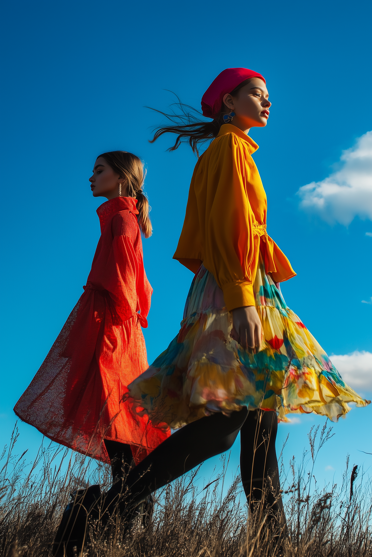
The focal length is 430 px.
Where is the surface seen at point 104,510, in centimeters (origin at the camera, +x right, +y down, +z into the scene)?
(-23, 66, 121)

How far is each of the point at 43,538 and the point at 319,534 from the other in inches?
43.6

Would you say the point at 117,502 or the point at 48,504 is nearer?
the point at 117,502

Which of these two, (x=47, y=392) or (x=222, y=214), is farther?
(x=47, y=392)

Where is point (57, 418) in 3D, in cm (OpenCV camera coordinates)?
(-61, 67, 203)

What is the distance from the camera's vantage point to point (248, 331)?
1250 millimetres

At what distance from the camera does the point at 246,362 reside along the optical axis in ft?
4.14

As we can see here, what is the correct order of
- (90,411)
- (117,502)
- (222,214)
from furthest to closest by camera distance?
1. (90,411)
2. (222,214)
3. (117,502)

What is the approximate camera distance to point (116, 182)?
2652mm

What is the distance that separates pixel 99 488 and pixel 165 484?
9.5 inches

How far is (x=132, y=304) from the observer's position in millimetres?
2209

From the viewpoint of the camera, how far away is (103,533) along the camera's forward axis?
1.14m

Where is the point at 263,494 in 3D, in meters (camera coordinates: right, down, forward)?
(0.25, 0.68, 1.34)

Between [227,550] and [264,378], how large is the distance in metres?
0.75

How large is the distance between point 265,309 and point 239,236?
25 centimetres

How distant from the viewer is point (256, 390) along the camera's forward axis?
1.23 meters

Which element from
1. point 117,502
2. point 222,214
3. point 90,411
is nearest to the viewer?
point 117,502

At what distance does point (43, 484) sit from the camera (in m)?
2.27

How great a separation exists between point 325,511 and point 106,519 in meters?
0.84

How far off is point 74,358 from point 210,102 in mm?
1379

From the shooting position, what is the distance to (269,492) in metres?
1.39

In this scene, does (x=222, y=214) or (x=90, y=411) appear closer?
(x=222, y=214)

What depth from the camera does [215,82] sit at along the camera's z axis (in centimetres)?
191
